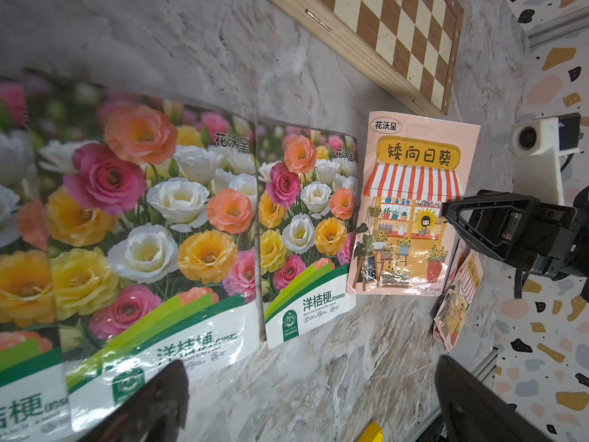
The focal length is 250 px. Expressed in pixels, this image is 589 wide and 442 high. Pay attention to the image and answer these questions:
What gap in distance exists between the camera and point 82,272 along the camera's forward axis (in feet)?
0.461

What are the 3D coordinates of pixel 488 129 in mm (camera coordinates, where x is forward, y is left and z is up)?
(457, -377, 166)

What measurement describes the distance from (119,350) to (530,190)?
1.234 ft

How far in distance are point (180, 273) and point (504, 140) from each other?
0.666 metres

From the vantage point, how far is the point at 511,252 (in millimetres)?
234

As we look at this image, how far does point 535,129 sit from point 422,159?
0.113 meters

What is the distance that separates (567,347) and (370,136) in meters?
0.710

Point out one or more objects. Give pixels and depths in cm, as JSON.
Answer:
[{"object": "pink shop packet", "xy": [409, 207], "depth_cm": 24.6}]

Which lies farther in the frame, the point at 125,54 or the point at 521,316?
the point at 521,316

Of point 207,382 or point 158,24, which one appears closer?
point 158,24

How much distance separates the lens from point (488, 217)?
0.247 meters

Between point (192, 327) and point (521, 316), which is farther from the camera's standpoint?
point (521, 316)

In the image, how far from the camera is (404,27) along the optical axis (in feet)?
0.785

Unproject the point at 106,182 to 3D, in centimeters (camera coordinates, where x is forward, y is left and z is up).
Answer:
(14.3, 10.1, 1.9)

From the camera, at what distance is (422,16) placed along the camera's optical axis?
254 millimetres

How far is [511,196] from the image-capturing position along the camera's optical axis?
0.234m

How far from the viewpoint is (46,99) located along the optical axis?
13.1cm

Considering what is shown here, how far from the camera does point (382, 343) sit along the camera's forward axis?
31.3cm
